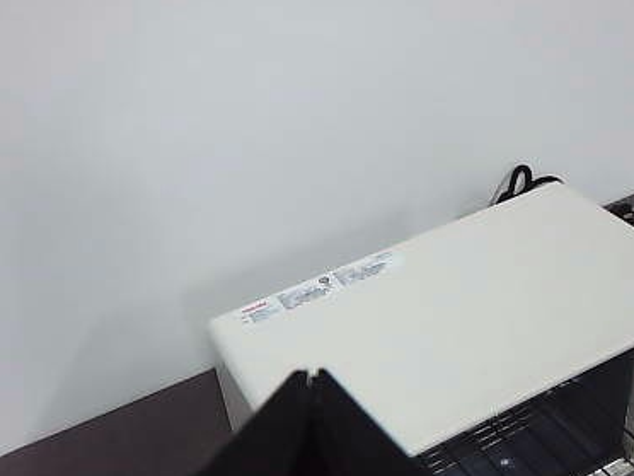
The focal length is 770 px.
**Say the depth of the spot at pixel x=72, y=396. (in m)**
approximately 0.833 m

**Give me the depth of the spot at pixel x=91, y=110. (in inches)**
approximately 27.4 in

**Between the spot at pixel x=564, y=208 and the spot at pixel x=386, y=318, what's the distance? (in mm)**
approximately 209 mm

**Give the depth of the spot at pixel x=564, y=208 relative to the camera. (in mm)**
approximately 695 mm

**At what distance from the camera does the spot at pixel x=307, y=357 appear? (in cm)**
approximately 58.0 cm

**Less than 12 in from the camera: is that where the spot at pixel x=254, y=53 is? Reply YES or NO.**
NO

